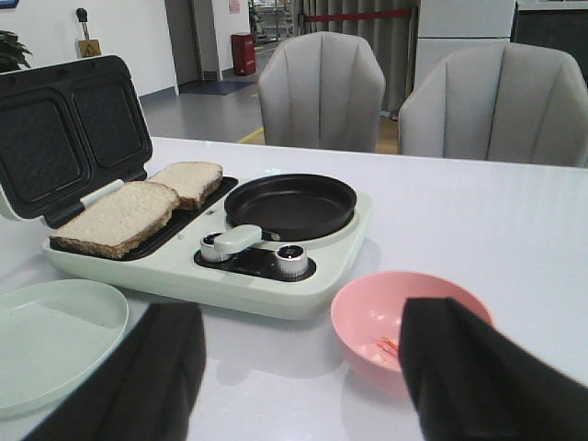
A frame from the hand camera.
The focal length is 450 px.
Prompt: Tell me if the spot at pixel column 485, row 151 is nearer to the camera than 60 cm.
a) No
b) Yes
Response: a) No

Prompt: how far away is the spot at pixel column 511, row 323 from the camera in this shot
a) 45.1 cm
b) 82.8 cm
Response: a) 45.1 cm

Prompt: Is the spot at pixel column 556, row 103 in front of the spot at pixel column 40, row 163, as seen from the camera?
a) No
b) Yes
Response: a) No

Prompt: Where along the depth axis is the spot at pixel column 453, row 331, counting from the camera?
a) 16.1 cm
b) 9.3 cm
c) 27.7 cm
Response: b) 9.3 cm

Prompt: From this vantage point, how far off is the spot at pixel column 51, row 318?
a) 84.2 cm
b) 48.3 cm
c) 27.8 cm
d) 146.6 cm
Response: b) 48.3 cm

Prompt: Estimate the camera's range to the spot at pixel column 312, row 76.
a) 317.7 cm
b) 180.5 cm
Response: b) 180.5 cm

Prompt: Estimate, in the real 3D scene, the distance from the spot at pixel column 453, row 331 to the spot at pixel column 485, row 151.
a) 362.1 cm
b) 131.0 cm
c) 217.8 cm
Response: b) 131.0 cm

